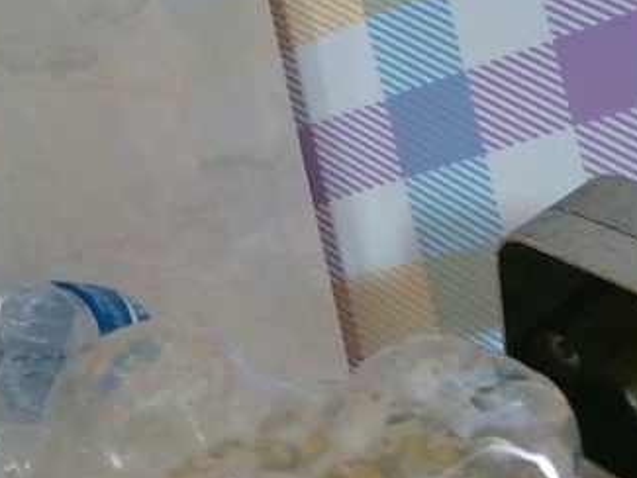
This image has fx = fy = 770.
Prompt: Tell me the distance from the viewpoint to the point at (206, 310). (Unit: cm)
Response: 53.4 centimeters

Prompt: which of the point at (310, 345) and the point at (469, 337) does the camera see from farther away
Response: The point at (469, 337)

Prompt: depth from camera for the point at (6, 112)
(Unit: cm)
Response: 40.7 centimeters

Prompt: depth of the point at (575, 138)
(Unit: cm)
Response: 76.5 centimeters

Prompt: I'd like to know the distance between the point at (575, 138) and the point at (469, 337). (Unit: cm)
Response: 22.2 centimeters

Prompt: So how far away from us is the point at (463, 265) in this picture? (Unit: cm)
Response: 79.9 centimeters

Prompt: how far is it the point at (206, 310) to the point at (310, 345)
(Unit: cm)
Response: 16.8 centimeters

Prompt: Tell me how far into the scene the point at (277, 196) sits, measured from the camera. (Unit: cm)
Response: 70.0 centimeters

